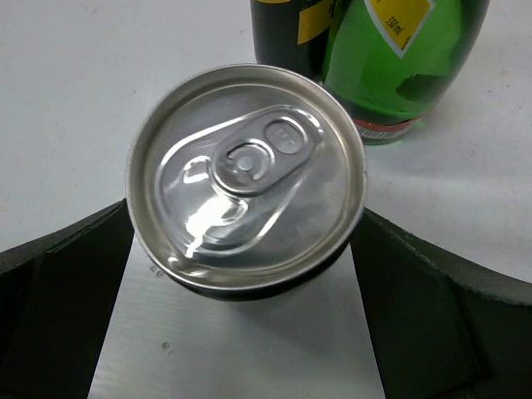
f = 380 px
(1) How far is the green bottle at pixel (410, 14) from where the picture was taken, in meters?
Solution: 0.145 meters
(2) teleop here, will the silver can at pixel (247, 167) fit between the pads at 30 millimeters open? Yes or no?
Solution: no
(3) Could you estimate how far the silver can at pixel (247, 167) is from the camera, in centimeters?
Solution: 11.5 centimeters
